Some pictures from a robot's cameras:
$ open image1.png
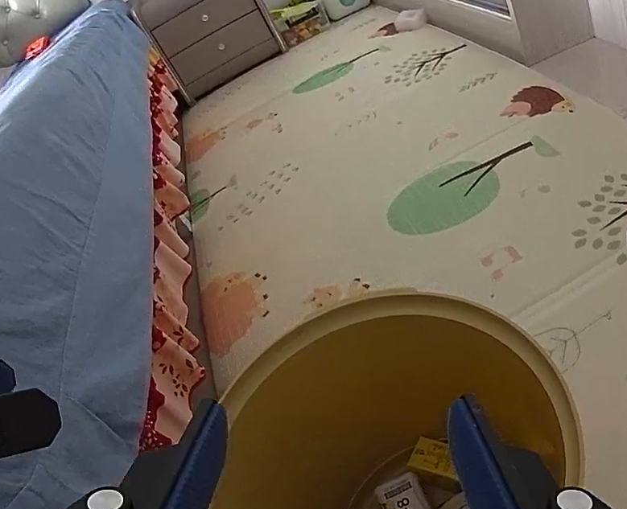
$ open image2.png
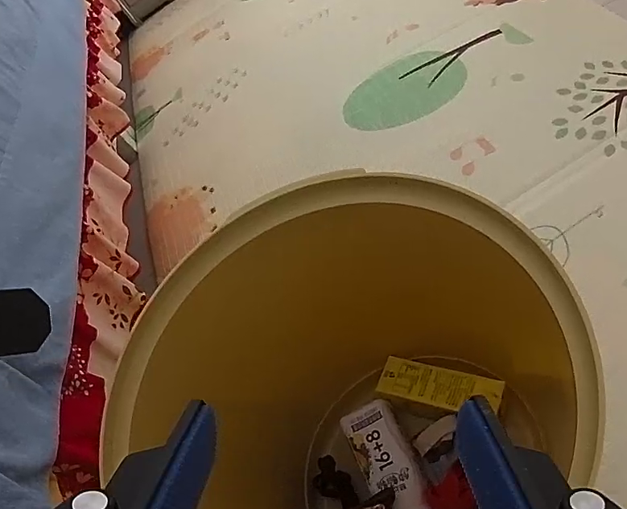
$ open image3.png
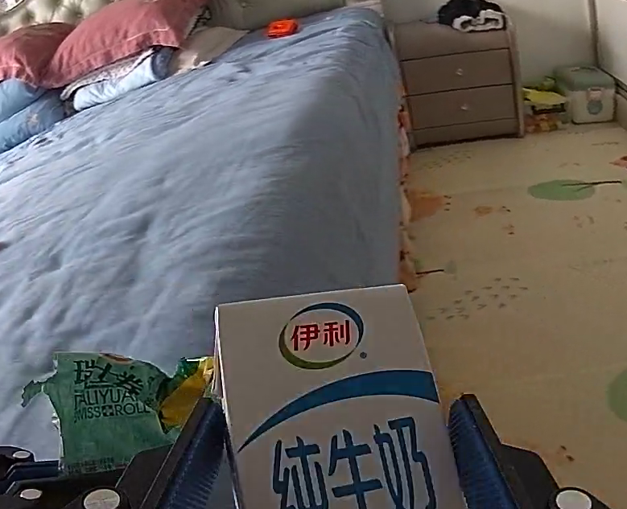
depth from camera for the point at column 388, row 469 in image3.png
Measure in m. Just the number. 0.10
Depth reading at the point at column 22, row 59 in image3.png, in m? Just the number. 1.52
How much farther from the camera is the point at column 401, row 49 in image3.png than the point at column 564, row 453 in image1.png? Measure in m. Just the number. 1.32
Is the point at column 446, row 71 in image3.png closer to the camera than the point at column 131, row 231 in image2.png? No
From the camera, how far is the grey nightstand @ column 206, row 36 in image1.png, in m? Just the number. 1.66
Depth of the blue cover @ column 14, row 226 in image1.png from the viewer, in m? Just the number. 0.45
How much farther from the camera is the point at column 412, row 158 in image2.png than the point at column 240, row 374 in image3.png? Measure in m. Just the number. 0.55
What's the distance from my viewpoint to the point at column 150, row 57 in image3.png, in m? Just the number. 1.49
